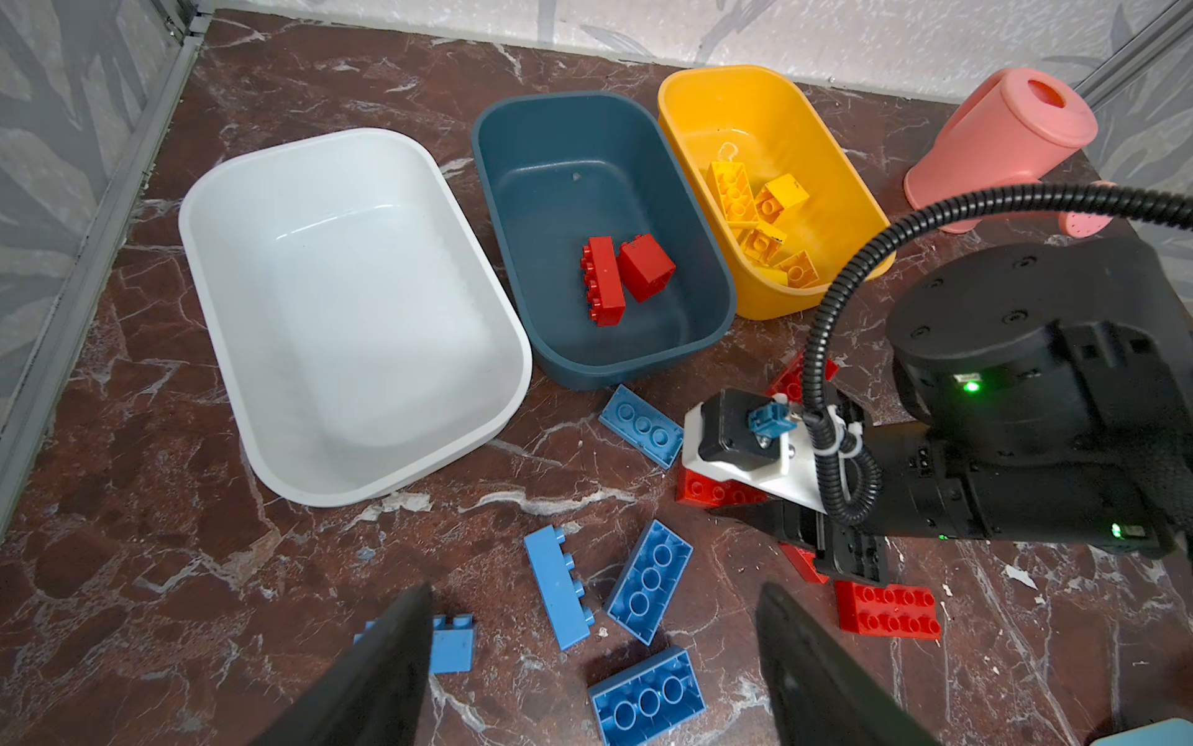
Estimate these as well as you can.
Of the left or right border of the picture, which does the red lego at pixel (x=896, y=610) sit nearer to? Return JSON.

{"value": "right"}

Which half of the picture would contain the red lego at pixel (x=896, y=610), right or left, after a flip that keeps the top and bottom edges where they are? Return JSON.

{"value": "left"}

